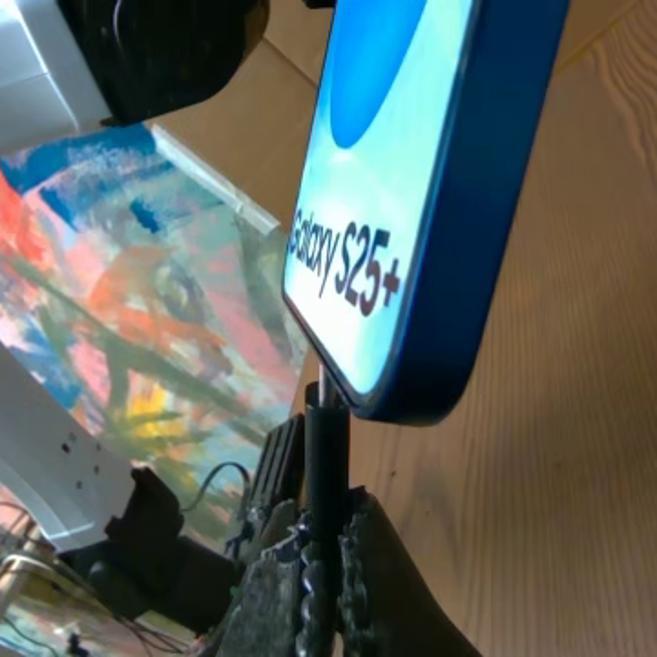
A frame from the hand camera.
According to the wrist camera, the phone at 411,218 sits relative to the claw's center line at 5.8 centimeters up.
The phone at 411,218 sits 5.0 centimeters from the camera.
